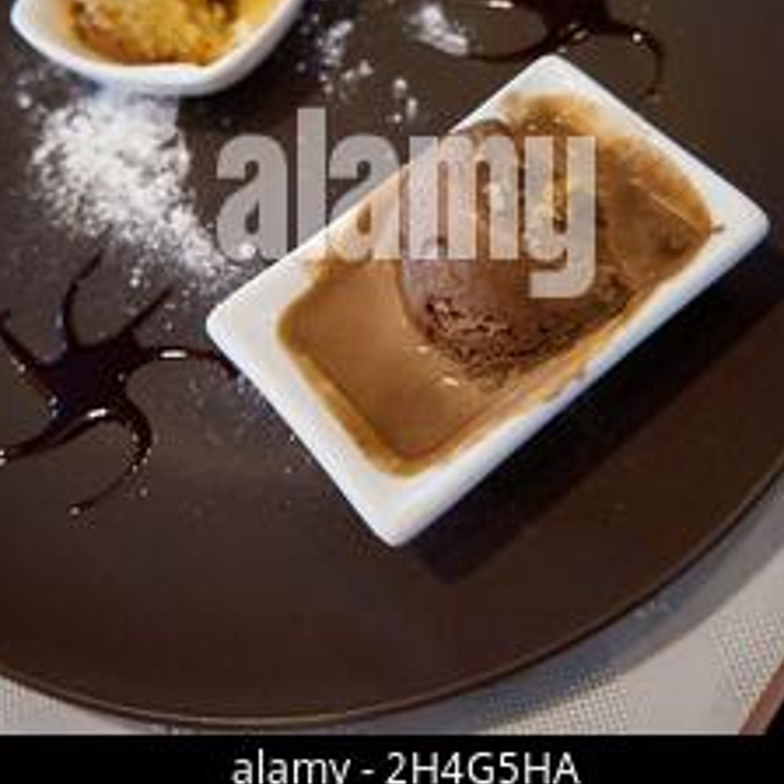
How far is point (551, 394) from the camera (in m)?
0.353
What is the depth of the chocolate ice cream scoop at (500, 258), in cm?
36.4
